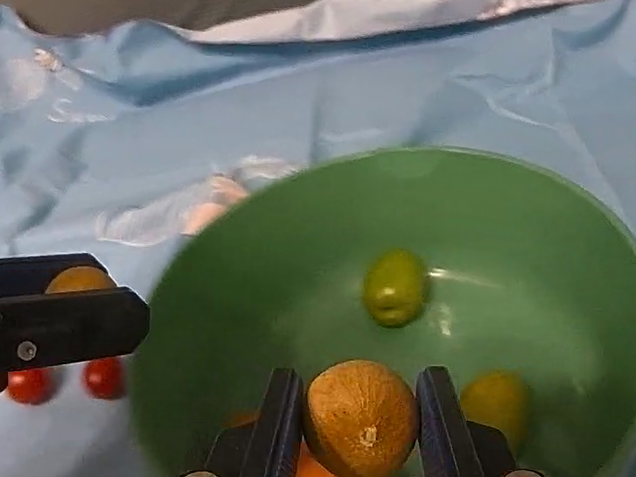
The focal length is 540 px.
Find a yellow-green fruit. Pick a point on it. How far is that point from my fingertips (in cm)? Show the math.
Where the fingertips would meet: pixel (364, 393), depth ≈ 12.9 cm
Yellow-green fruit: pixel (398, 281), depth ≈ 27.5 cm
Forward = object depth - fingertip depth = 27.5 - 12.9 = 14.6 cm
Right of the fingertips ≈ 1.9 cm
Down from the fingertips ≈ -1.8 cm
Straight-line distance = √(forward² + right² + down²) = √(14.6² + 1.9² + (-1.8)²) = 14.8 cm
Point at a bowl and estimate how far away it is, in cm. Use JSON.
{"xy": [544, 290], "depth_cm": 25.6}
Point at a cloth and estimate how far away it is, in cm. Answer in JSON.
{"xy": [63, 139], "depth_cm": 54.1}
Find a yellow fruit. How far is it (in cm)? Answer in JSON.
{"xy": [359, 411], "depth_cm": 10.8}
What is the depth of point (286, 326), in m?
0.285
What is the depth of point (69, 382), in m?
0.291
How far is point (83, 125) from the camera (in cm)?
57.6
